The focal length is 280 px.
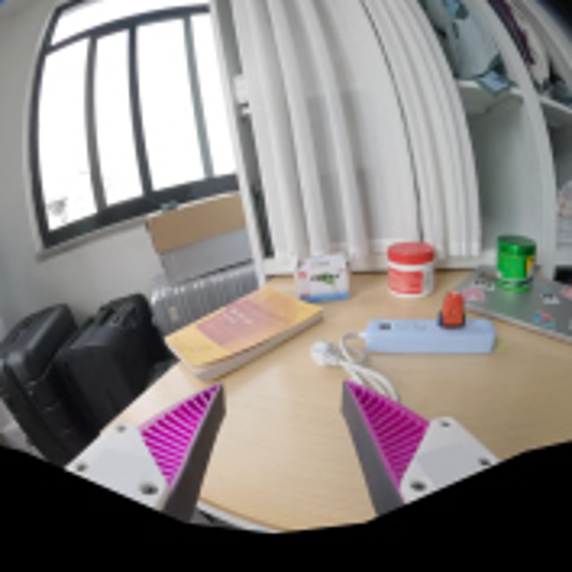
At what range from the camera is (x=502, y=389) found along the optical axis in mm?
232

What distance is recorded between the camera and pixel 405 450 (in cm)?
7.7

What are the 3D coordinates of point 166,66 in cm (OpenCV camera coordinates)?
(-59.9, -111.8, 100.4)

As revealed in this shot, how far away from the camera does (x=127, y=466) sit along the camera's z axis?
6.3 centimetres

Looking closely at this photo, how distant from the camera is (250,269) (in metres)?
0.932

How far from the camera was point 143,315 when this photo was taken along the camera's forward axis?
0.904m

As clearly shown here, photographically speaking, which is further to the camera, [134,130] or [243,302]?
[134,130]

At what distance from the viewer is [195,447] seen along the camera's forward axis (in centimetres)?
8.6

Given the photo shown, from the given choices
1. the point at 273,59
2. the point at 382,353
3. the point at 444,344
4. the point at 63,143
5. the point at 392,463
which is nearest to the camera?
the point at 392,463

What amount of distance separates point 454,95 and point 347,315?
0.510 metres

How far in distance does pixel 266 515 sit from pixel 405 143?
62.1 cm

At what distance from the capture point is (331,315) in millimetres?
499

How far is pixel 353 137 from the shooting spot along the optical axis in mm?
534

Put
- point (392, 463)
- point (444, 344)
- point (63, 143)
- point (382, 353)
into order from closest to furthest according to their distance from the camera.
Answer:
point (392, 463) < point (444, 344) < point (382, 353) < point (63, 143)

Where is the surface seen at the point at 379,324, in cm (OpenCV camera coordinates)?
(13.1, 5.4, 37.7)

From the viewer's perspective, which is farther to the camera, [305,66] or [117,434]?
[305,66]

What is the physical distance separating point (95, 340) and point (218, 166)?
0.975m

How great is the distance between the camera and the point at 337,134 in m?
0.501

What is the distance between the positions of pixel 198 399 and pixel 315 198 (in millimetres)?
514

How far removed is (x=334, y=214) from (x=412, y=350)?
34.9 cm

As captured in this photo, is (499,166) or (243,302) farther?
(499,166)

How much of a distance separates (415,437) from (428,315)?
391 mm

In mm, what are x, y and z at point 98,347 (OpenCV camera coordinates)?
(-495, 168, 618)
